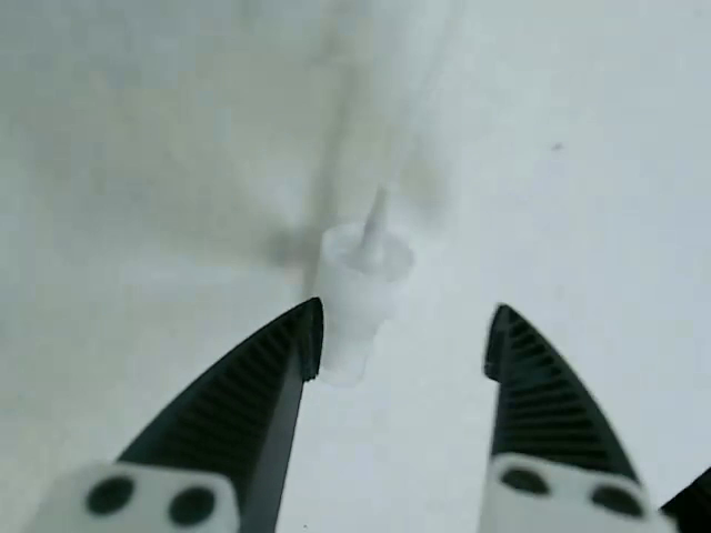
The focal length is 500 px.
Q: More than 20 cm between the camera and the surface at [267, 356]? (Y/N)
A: N
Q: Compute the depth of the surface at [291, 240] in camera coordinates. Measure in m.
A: It's 0.180 m away.
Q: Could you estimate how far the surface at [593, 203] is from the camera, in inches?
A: The surface at [593, 203] sits about 7.7 in away.
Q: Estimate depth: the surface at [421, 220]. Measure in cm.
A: Around 18.6 cm.
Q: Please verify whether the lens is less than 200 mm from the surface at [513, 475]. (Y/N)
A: Y
